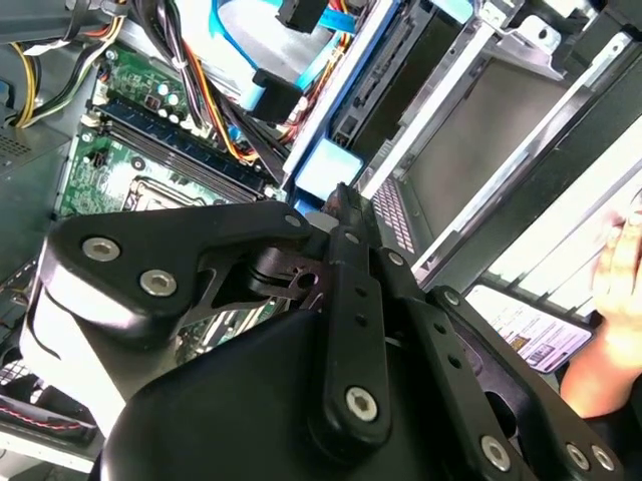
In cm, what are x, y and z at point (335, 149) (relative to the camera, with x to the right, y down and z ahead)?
(0.7, -3.9, 17.8)

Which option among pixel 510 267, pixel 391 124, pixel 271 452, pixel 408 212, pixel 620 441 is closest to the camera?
pixel 271 452

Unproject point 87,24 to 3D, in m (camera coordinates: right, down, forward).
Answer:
(-0.145, -0.133, 0.245)

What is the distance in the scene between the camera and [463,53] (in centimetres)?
15.9

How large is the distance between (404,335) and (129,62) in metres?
0.296

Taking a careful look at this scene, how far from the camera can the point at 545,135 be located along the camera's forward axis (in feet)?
0.527

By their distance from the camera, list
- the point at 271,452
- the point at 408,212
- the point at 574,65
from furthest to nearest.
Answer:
the point at 408,212
the point at 574,65
the point at 271,452

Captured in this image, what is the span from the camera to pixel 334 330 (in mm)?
79

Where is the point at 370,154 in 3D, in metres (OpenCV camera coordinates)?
(0.023, -0.038, 0.183)

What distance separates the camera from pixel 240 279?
0.371 feet

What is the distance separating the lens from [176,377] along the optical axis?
0.210 feet

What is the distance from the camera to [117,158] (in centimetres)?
33.3

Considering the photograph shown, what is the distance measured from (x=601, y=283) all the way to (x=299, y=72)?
341mm

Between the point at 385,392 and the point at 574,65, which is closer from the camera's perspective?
the point at 385,392

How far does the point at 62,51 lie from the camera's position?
0.980 ft

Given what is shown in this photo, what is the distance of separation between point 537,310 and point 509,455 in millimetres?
392

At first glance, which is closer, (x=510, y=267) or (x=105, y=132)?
(x=105, y=132)

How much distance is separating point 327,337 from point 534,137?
0.135 metres

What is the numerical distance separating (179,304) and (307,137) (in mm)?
130

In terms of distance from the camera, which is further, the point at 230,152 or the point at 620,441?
the point at 620,441

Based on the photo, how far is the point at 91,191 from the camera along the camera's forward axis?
349 mm

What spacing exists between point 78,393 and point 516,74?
0.259 m

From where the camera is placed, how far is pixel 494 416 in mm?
78
